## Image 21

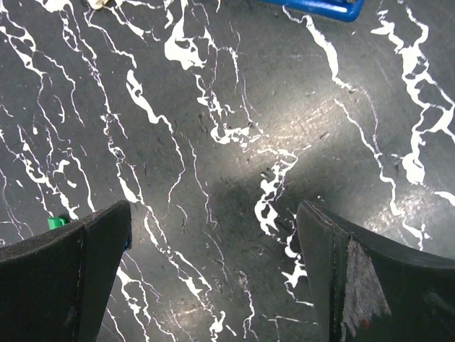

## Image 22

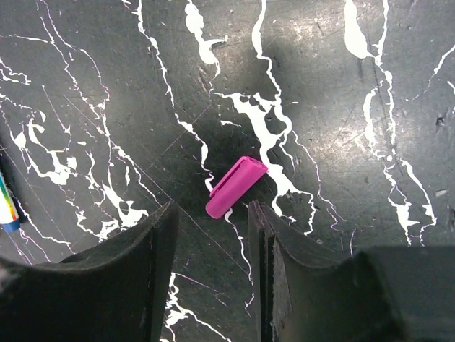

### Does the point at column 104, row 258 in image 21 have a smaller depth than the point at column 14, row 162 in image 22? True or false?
true

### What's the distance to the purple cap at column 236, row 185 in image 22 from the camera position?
about 15.3 cm

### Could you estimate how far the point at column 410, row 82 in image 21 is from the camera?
about 18.5 cm

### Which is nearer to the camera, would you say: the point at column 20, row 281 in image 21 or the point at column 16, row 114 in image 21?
the point at column 20, row 281 in image 21

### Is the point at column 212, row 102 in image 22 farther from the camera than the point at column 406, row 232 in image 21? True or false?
false

